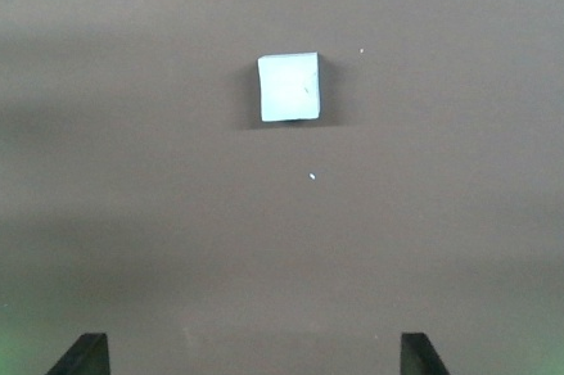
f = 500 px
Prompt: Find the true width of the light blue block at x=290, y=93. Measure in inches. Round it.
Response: 2 inches

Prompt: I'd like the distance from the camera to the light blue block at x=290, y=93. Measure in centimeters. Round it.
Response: 49 centimeters

